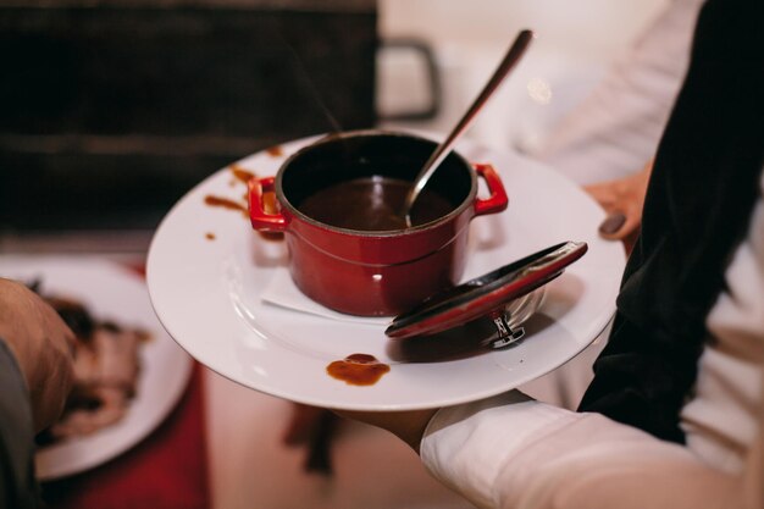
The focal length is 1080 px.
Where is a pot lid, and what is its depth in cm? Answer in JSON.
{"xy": [487, 296], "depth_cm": 52.7}
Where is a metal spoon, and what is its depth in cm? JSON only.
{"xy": [465, 120], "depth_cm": 62.7}
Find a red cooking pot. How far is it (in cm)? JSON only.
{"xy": [369, 216], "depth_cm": 63.5}
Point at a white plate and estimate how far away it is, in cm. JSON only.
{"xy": [311, 342], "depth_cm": 58.2}
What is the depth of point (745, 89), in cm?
49.1
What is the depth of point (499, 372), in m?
0.553
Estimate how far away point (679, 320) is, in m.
0.514
